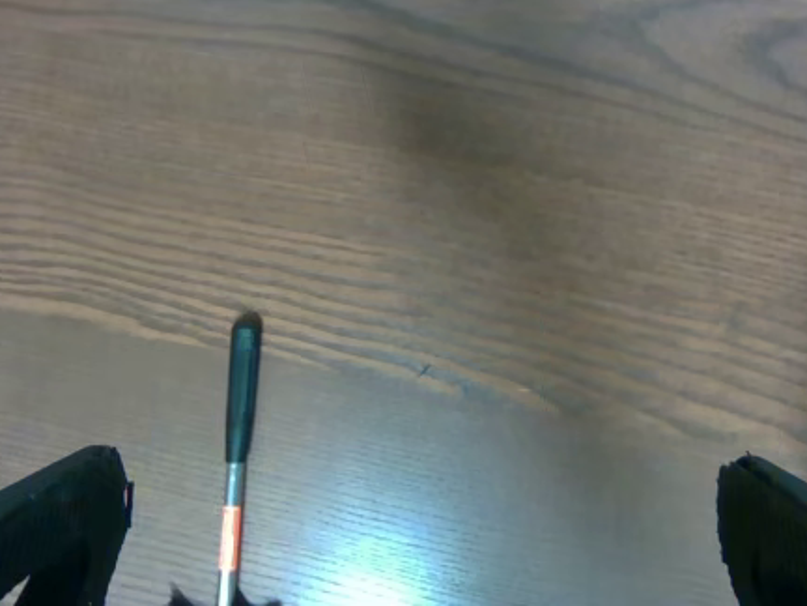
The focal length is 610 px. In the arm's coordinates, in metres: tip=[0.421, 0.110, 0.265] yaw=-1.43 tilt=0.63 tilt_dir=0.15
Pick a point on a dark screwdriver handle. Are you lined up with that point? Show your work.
Dark screwdriver handle: at (247, 326)
Spot straight below the gripper: (426, 403)
Offset right in the picture ≈ -0.109 m
Offset up in the picture ≈ 0.046 m
Picture right, in the arm's axes = (cos(yaw), sin(yaw)) = (cos(-1.43), sin(-1.43)) = (0.140, -0.990)
Picture up, in the arm's axes = (-sin(yaw), cos(yaw)) = (0.990, 0.140)
Move = offset right × picture right + offset up × picture up = -0.109 × (0.140, -0.990) + 0.046 × (0.990, 0.140) = (0.030, 0.114) m
New position = tip + move = (0.421, 0.110) + (0.030, 0.114) = (0.451, 0.224) m
Distance to move = √(0.030² + 0.114²) = 0.118 m
Lined up (within 0.02 m)? 0.118 ≥ 0.02, so no
